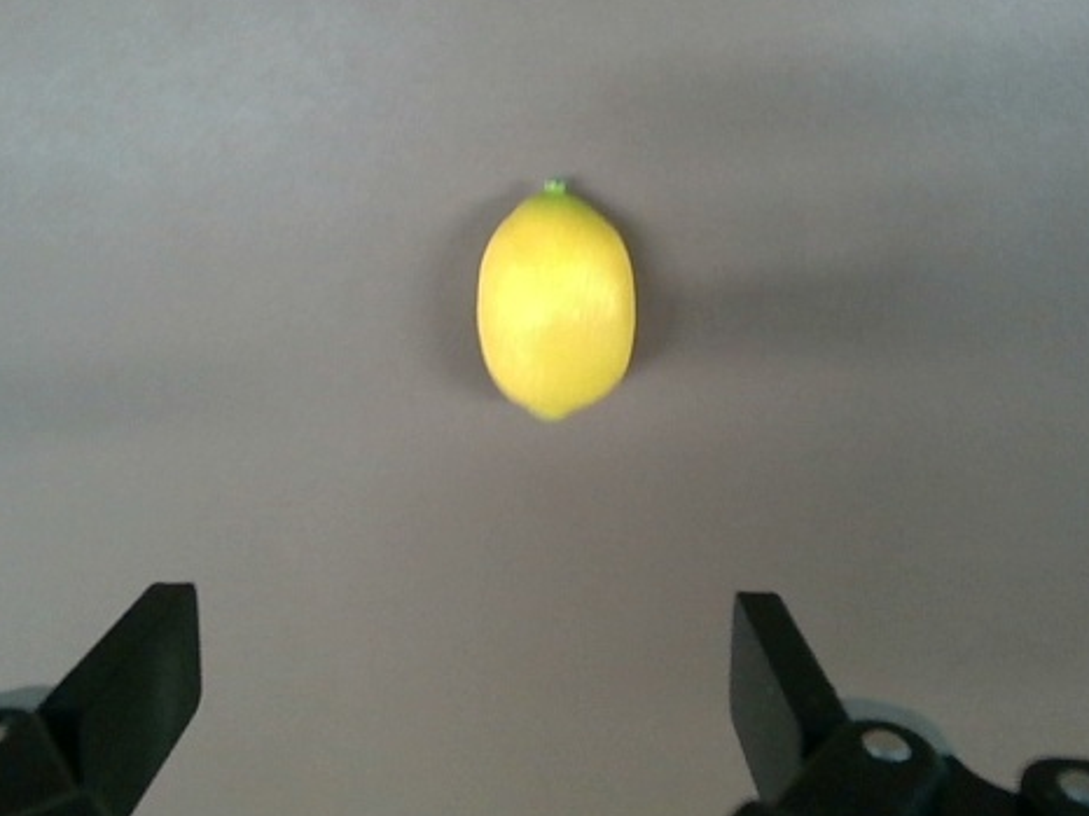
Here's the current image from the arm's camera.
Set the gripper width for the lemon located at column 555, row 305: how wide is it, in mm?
Approximately 60 mm.
